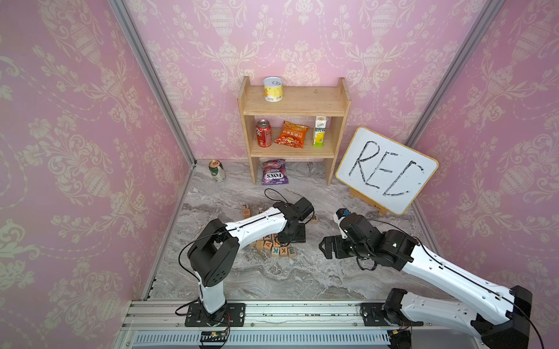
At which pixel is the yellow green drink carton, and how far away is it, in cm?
(320, 122), 89.5 cm
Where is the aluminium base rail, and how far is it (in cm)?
(370, 321), 73.8 cm
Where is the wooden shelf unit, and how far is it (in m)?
(334, 102), 0.842 m
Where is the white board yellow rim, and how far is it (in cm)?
(385, 175), 93.7 cm
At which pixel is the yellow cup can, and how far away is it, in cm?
(273, 85), 80.9 cm
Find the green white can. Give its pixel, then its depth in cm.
(217, 169), 105.7 cm
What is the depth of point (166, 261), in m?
0.880
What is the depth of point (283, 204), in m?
0.661
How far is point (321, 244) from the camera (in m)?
0.710
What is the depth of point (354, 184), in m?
1.025
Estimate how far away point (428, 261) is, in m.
0.469
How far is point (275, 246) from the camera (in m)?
0.887
